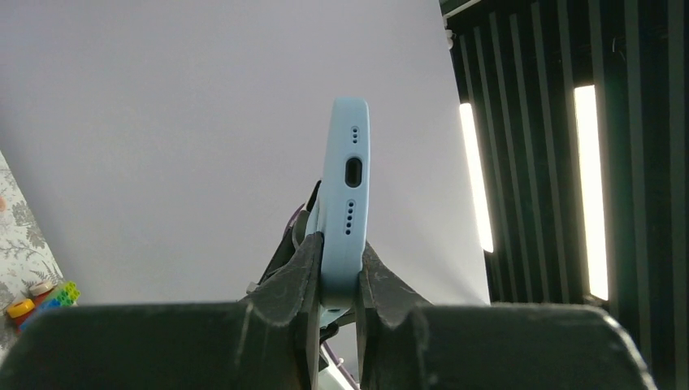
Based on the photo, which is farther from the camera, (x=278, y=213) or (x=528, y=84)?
(x=528, y=84)

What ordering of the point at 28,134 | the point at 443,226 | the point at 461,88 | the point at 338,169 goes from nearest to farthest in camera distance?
1. the point at 338,169
2. the point at 28,134
3. the point at 443,226
4. the point at 461,88

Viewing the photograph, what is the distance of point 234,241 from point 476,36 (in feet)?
7.42

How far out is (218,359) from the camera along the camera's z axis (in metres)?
0.03

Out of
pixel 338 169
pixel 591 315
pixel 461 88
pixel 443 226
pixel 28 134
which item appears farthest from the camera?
pixel 461 88

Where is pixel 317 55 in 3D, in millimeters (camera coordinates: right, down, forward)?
(-63, -314, 764)

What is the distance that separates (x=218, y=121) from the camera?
2.384 ft

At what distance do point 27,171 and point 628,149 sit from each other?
2239 mm

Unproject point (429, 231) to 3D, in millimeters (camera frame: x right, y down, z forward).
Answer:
(217, 87, 914)

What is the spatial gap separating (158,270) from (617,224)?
82.09 inches

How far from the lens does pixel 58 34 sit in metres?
0.62

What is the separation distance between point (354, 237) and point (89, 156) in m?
0.74

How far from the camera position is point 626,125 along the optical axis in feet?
5.47

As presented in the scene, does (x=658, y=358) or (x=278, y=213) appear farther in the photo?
(x=658, y=358)

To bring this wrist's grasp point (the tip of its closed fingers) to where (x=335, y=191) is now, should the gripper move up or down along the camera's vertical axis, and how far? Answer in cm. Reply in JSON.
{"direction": "up", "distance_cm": 2.1}

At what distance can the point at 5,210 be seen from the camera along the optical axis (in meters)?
0.56

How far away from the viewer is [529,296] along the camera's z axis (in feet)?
8.46

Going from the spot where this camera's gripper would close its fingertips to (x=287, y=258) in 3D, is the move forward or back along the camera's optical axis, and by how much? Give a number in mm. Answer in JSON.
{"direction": "forward", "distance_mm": 179}

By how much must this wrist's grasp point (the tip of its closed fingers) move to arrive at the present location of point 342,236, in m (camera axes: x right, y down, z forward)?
(0.001, -0.007, -0.035)

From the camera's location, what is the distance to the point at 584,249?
1.96 metres

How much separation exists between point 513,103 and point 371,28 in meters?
1.79

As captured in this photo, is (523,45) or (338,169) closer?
(338,169)

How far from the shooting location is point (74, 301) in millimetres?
563

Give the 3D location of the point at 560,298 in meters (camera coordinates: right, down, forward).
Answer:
(1.421, 0.663, 2.298)

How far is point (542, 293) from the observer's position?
7.993 ft

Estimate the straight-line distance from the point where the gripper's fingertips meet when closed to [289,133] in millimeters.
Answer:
656

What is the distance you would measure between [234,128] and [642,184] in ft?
5.97
